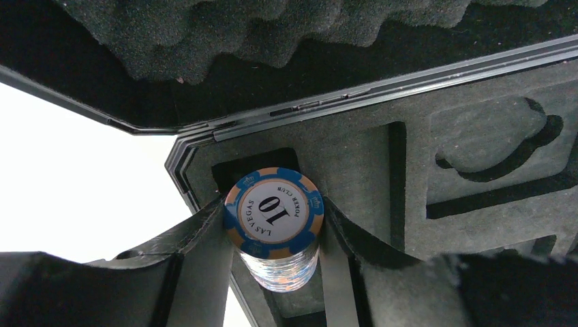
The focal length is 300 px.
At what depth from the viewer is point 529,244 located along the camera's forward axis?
20.6 centimetres

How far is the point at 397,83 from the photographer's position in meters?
0.13

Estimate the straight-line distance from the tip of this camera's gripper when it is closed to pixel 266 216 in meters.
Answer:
0.03

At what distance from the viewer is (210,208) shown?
4.64 inches

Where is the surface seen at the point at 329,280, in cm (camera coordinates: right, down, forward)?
(1.4, 3.8, 9.9)

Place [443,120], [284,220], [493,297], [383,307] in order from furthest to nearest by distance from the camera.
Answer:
1. [443,120]
2. [284,220]
3. [383,307]
4. [493,297]

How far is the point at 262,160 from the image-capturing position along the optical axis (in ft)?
0.47

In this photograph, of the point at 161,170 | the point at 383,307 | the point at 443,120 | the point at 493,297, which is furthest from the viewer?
the point at 161,170

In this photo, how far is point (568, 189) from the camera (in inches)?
6.53

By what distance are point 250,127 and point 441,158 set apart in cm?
10.4

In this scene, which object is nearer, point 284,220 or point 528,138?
point 284,220

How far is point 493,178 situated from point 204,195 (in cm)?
15.9

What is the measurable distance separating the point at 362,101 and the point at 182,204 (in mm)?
146

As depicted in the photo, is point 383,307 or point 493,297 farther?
point 383,307

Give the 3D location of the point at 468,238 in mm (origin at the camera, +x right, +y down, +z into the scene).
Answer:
(112, 44, 181)

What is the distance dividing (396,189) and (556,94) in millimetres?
87

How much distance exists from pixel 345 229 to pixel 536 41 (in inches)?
4.59

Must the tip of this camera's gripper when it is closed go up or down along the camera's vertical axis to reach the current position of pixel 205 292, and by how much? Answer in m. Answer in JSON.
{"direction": "down", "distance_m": 0.022}

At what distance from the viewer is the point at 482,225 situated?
0.577 ft

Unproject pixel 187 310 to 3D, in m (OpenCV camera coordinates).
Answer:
(-0.026, 0.037, 0.075)

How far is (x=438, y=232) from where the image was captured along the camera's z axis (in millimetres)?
176

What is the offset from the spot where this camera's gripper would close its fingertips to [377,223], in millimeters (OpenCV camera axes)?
(58, 16, 24)

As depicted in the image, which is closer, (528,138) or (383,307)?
(383,307)

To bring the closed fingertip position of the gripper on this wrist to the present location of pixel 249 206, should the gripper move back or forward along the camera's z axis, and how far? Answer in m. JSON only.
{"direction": "back", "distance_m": 0.030}

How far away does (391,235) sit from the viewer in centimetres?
18.0

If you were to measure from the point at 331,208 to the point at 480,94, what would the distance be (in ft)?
0.28

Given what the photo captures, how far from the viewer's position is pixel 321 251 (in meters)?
0.12
